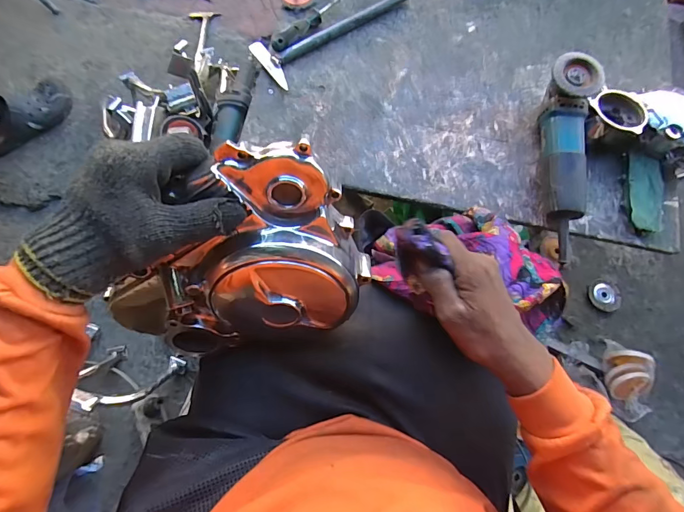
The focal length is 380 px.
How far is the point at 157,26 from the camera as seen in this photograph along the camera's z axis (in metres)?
1.201

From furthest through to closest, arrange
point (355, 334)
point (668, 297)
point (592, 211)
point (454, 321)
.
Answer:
point (668, 297) > point (592, 211) > point (355, 334) > point (454, 321)

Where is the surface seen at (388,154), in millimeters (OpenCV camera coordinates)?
(83, -181, 653)

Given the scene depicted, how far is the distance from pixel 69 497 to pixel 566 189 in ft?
3.640

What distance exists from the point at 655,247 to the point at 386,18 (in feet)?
2.179

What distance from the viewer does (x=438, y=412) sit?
1.379ft

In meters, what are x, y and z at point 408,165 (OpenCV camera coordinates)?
(0.117, -0.159, 0.646)

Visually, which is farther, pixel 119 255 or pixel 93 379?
pixel 93 379

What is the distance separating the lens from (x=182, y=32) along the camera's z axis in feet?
3.822

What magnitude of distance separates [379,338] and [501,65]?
1.998 feet

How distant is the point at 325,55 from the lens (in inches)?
27.82

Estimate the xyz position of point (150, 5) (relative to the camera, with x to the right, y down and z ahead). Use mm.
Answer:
(-650, -858, 1259)

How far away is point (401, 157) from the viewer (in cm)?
65.1

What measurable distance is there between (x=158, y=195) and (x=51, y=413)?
19.6 centimetres

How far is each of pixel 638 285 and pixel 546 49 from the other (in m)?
0.720

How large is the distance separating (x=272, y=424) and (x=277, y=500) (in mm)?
109

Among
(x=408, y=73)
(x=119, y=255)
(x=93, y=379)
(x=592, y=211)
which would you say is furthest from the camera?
(x=93, y=379)

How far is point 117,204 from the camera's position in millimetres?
275

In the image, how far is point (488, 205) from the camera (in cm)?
63.1

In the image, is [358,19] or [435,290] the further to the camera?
[358,19]

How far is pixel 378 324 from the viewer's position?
453 millimetres

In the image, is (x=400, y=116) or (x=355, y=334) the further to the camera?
(x=400, y=116)

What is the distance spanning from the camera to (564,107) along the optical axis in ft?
1.980
